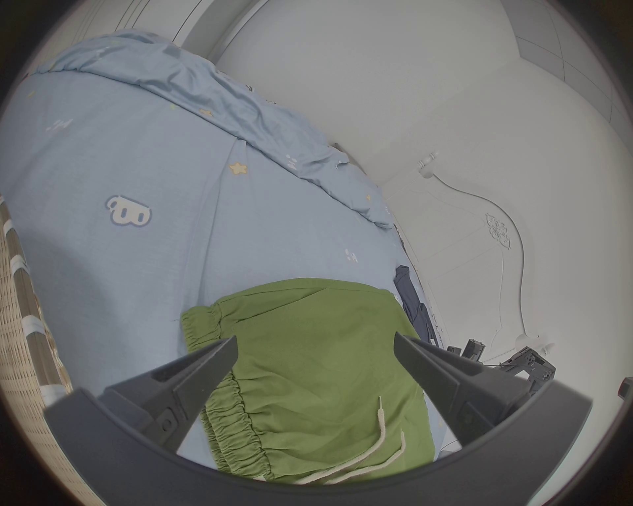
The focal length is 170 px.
Need depth of point (237, 258) from the camera. [cm] Answer in a sentence.
In this image, the depth of point (237, 258) is roughly 18.8 cm.
How far apart, point to point, are point (391, 131) and point (387, 186)? [cm] Answer in a sentence.
Measured in 3D, the distance from point (391, 131) to point (387, 186) is 62.8 cm.
Is the camera closer to point (402, 326) than to point (255, 157)? Write 1 for yes and 0 for no.
0
does point (321, 220) sit further than 80 cm away from the lens
Write 1 for yes and 0 for no.
0
I want to know how far point (387, 186) is from the camera. [cm] Answer in a sentence.
In camera coordinates, point (387, 186) has a depth of 124.6 cm.
Tell me how far into the scene point (314, 359) sits, measured from the camera. [cm] Answer in a sentence.
The range from the camera to point (314, 359) is 17.3 cm.
camera to point (391, 131) distance pls
[cm] Answer in a sentence.
The image puts point (391, 131) at a depth of 131.0 cm.
